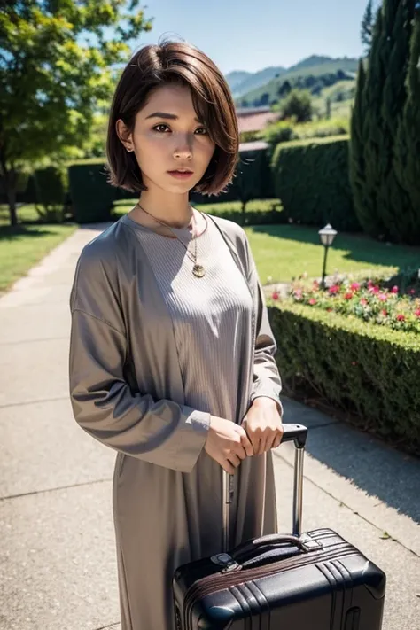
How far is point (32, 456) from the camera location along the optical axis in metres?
3.62

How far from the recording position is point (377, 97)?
37.3 feet

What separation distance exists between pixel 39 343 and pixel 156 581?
5.12m

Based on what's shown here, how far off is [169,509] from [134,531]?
0.35ft

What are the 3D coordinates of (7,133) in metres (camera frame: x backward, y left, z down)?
(-18.09, 6.62, -5.94)

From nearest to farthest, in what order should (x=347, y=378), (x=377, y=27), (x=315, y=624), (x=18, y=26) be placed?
(x=315, y=624)
(x=347, y=378)
(x=377, y=27)
(x=18, y=26)

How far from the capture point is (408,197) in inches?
440

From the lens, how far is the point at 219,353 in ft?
4.47

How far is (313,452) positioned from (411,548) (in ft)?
3.49

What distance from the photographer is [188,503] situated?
141 centimetres

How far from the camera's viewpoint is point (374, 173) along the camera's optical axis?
11625 millimetres

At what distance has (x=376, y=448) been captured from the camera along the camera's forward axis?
3.65 m

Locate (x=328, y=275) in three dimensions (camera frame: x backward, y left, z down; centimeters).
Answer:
(-851, -182, -61)

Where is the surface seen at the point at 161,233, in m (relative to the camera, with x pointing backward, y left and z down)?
(-1.39, 0.12, -0.21)

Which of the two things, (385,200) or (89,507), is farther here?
(385,200)

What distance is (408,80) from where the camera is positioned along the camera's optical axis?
10.1 m

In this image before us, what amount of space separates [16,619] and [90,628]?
1.04 ft

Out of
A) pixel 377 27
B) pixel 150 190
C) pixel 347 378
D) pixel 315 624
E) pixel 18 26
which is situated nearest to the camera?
pixel 315 624

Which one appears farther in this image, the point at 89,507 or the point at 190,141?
the point at 89,507

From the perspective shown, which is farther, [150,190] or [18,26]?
[18,26]

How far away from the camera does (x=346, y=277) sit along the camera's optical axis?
20.3 ft

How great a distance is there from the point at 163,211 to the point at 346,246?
36.3 ft

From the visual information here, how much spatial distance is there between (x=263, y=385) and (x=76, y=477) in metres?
2.22
